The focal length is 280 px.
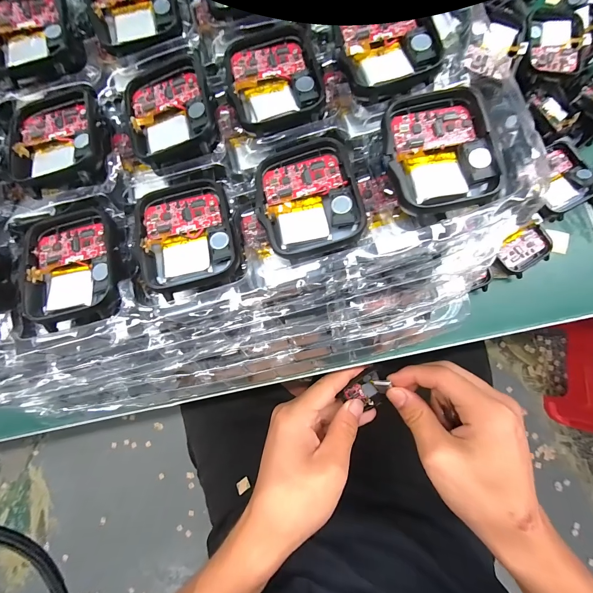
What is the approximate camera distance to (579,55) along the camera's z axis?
18.0cm

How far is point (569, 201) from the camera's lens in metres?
0.18

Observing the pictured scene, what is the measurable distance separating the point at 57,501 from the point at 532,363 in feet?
4.86

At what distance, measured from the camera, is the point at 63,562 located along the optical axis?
78.8 centimetres

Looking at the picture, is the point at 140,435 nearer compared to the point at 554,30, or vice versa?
the point at 554,30

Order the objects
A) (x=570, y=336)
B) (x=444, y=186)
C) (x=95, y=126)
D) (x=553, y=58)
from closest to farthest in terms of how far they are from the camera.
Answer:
(x=444, y=186) < (x=95, y=126) < (x=553, y=58) < (x=570, y=336)

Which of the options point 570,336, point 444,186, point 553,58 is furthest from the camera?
point 570,336

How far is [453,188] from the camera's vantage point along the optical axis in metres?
0.10

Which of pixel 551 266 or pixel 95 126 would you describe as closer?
pixel 95 126

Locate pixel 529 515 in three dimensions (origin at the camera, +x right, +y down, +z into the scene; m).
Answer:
(0.152, 0.143, 0.185)

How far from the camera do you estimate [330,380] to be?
9.09 inches

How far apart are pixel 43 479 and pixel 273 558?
3.435 ft

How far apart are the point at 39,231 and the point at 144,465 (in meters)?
1.00

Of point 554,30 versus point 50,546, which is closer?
point 554,30

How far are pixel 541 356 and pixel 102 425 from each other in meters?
1.36

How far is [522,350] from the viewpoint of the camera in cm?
89.2

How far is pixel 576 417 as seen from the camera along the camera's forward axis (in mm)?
806

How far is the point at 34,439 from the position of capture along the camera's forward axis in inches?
34.21

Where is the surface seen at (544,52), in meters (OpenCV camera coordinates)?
(0.158, -0.155, 0.181)

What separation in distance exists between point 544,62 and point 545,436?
3.396ft

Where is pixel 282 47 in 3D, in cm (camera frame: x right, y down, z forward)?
(-0.6, -10.7, 12.2)

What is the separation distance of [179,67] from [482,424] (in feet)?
0.87

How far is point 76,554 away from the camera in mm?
809
